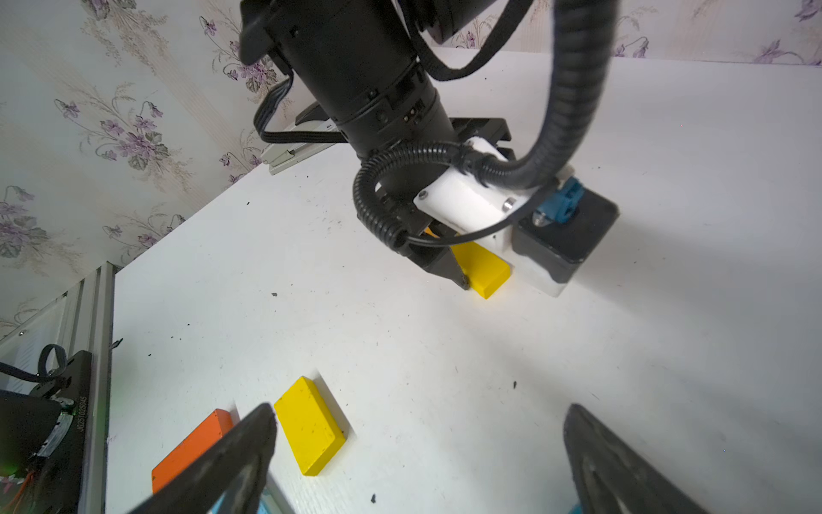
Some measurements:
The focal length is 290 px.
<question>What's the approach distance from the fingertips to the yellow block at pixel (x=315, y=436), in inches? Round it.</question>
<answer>Close to 3 in.</answer>
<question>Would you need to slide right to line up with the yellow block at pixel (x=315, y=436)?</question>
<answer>nope</answer>
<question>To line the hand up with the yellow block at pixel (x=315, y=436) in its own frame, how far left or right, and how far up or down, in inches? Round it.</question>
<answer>It's 3 in to the left and 4 in down in the gripper's frame.</answer>
